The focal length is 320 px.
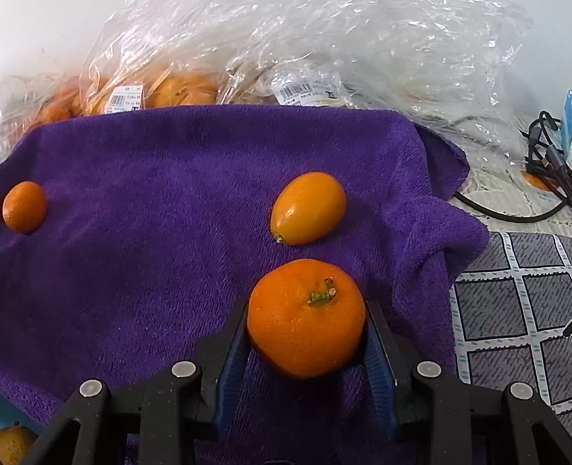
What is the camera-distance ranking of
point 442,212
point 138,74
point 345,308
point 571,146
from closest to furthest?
1. point 345,308
2. point 442,212
3. point 571,146
4. point 138,74

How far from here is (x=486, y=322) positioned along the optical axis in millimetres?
125

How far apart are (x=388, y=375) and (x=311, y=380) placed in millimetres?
46

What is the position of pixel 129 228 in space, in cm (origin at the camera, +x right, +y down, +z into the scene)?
(-9.4, -0.2, 17.5)

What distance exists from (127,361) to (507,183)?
264mm

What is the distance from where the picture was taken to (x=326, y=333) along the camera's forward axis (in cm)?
9.5

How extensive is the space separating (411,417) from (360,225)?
115mm

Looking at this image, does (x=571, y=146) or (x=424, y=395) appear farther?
(x=571, y=146)

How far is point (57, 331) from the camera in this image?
129 mm

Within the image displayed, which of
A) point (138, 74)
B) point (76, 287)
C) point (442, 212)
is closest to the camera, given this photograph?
point (442, 212)

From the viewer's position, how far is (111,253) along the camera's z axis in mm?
162

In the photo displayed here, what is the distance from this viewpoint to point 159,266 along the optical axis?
15.6 cm

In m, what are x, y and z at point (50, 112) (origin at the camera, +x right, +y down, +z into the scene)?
(-0.274, -0.135, 0.273)

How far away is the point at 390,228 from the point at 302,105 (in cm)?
12.2

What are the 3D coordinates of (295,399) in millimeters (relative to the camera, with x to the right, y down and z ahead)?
(3, 63, 108)

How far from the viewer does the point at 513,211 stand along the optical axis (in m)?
0.175

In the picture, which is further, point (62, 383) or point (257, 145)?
point (257, 145)

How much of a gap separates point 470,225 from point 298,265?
0.072 meters

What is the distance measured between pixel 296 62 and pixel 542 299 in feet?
0.781

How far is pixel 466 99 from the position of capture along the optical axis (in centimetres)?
23.5

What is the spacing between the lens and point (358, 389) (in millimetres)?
105

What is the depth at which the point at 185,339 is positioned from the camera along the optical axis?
129mm

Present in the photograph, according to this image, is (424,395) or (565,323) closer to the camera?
(424,395)
